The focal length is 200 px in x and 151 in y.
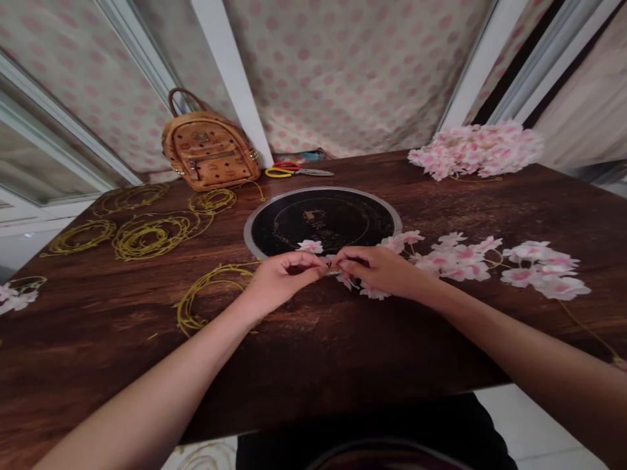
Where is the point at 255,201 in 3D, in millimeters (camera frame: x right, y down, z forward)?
(-144, -110, 499)

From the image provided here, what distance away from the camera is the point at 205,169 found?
1.600ft

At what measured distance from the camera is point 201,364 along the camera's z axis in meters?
0.202

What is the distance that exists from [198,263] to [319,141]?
0.650 m

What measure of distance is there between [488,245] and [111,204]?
0.842 m

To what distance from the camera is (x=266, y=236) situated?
403 mm

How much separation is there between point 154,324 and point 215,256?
0.494ft

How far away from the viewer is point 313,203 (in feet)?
1.543

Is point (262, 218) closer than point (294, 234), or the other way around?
point (294, 234)

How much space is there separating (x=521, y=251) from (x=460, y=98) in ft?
2.023

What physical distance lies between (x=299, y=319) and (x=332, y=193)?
36.8 centimetres

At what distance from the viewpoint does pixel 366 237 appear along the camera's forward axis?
1.249 feet

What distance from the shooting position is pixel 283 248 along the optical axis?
15.01 inches

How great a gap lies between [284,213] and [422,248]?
0.289 metres

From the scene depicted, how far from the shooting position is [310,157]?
71.3 cm

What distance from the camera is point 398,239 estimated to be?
1.109 ft

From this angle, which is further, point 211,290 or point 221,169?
point 221,169

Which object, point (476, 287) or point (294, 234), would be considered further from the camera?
point (294, 234)

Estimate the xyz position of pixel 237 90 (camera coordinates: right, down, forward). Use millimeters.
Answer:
(-172, -433, 450)

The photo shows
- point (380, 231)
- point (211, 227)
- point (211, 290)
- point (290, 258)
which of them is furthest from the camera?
point (211, 227)

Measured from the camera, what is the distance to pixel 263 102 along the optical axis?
57.6 cm

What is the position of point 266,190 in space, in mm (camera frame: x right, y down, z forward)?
(-126, -157, 534)

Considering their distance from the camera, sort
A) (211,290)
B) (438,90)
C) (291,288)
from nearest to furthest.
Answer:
(291,288) → (211,290) → (438,90)
